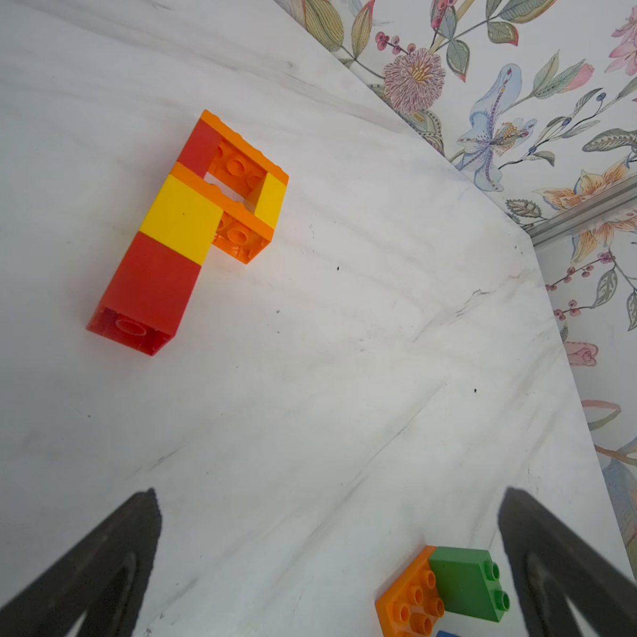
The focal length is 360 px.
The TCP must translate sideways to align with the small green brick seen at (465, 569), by 3.3 inches right.
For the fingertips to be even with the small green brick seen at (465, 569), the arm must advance 2.6 inches.
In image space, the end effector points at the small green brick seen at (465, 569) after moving down.
